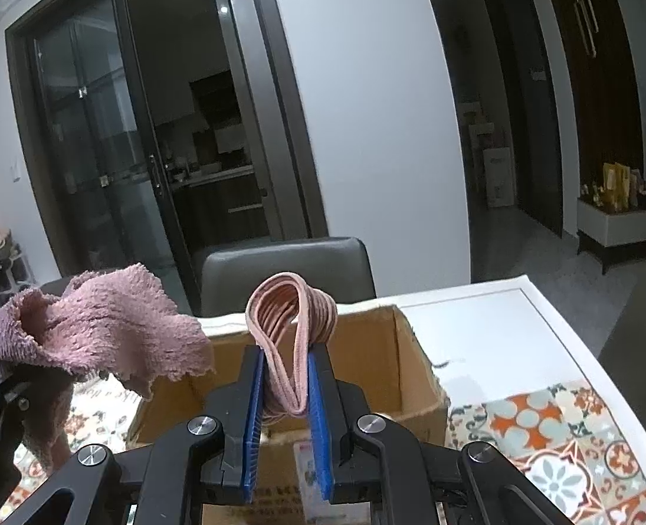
### How far away from the viewer does pixel (242,438) sit in m?
~0.07 m

### Pixel (563,152) vs pixel (446,87): is the first one nearer the camera? Return a boolean.
False

### Out of pixel (458,16) and pixel (556,275), which is closer in?
Pixel (556,275)

### What distance separates pixel (17,113) from the camera in m?
~1.35 m

### what depth is pixel (16,410) at
(in m)
~0.09 m

### How far does pixel (556,275) sit from pixel (16,410) in m?
~2.42 m

### Pixel (446,87) is how far from pixel (17,113) in m?
~2.14 m

